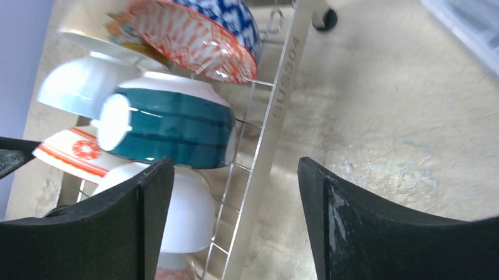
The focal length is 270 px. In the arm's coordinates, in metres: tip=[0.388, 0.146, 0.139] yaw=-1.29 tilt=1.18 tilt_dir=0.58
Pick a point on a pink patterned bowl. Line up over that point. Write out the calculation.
Pink patterned bowl: at (188, 37)
Where the gripper would land: (316, 171)
Gap right in the picture ≈ -0.081 m
Gap up in the picture ≈ 0.119 m
Picture right, in the arm's axes = (cos(yaw), sin(yaw)) = (cos(-1.29), sin(-1.29)) = (0.277, -0.961)
Picture up, in the arm's axes = (-sin(yaw), cos(yaw)) = (0.961, 0.277)
Move = gap right × picture right + gap up × picture up = -0.081 × (0.277, -0.961) + 0.119 × (0.961, 0.277) = (0.092, 0.111) m
Goal = tip + move = (0.388, 0.146) + (0.092, 0.111) = (0.480, 0.257) m
Length of the move = √(0.092² + 0.111²) = 0.144 m
Already lined up (within 0.02 m)? 0.144 ≥ 0.02, so no
